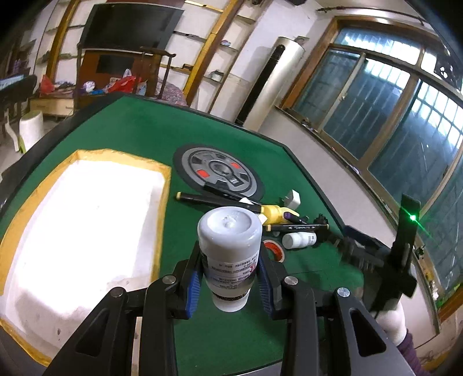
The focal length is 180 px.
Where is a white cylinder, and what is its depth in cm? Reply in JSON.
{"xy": [229, 231], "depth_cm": 8.3}
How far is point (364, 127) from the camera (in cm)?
115.9
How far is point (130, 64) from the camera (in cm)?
143.1
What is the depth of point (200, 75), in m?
1.76
